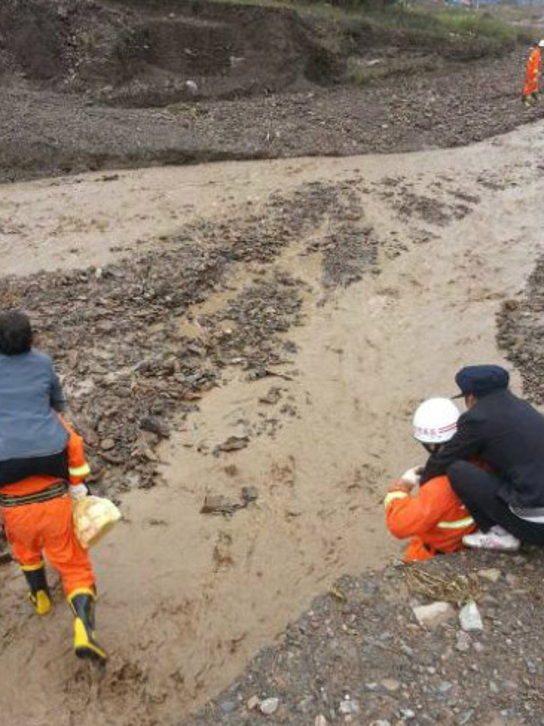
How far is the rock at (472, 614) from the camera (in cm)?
343.4
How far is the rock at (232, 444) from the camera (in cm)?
590.6
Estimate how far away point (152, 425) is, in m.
5.902
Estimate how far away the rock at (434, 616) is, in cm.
351.6
